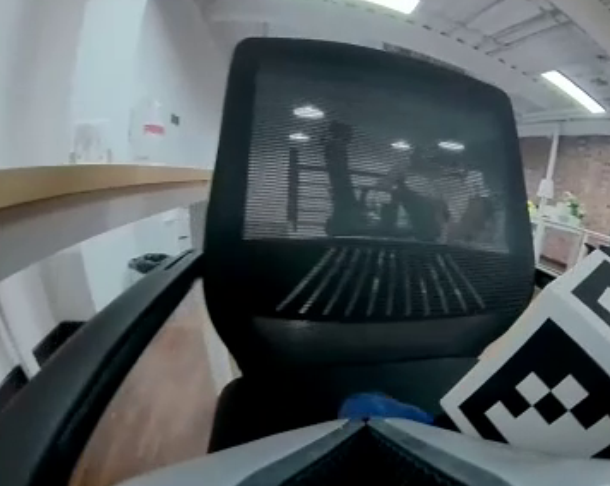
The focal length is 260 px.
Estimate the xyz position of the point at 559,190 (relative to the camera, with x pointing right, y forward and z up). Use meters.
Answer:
(4.251, 3.198, 1.153)

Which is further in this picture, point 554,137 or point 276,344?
point 554,137

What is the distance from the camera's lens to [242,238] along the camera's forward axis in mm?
311

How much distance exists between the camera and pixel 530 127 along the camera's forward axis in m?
3.696

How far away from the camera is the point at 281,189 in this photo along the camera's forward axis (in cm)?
33.1

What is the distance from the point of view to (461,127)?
36.7cm

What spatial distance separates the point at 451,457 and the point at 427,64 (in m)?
0.544

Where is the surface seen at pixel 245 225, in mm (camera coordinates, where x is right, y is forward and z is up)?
(-70, 315, 22)

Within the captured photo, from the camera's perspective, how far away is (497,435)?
0.188 feet

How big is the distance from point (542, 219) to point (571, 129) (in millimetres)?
3050

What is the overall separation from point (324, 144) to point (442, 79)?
259mm

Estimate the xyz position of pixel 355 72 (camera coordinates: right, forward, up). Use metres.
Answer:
(0.068, 0.378, 0.270)

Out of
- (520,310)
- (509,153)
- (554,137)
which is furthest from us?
(554,137)

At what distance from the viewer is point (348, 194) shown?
34.4 cm

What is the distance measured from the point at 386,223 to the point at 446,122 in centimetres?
20.4

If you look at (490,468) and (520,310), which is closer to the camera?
(490,468)

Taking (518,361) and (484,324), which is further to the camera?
(484,324)

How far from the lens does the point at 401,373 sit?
14.66 inches

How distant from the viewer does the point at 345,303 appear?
1.122 feet

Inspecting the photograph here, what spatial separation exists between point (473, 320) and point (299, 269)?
11.51 inches

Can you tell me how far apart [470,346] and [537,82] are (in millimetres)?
4795

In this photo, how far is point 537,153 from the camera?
3.587 meters

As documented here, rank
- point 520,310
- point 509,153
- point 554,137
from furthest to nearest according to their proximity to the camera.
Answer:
point 554,137
point 509,153
point 520,310
